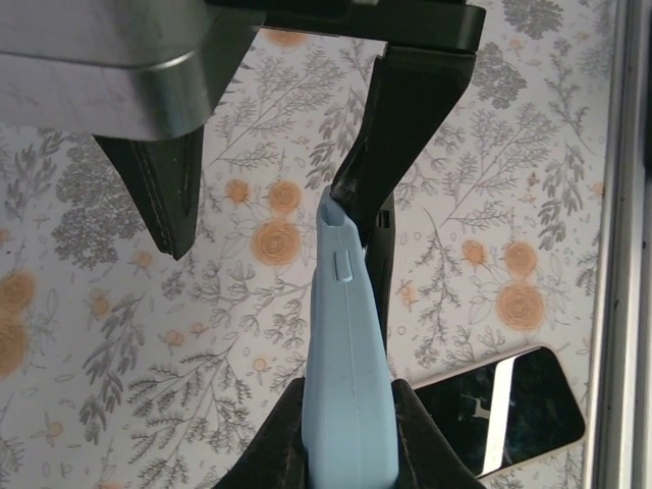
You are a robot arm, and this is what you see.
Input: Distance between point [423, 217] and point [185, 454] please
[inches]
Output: 10.1 in
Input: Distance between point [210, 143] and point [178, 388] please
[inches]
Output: 8.0 in
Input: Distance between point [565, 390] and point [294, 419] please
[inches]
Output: 12.4 in
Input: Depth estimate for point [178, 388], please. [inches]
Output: 12.8 in
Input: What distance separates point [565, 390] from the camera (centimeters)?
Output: 31.9 cm
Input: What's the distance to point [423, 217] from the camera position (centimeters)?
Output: 37.0 cm
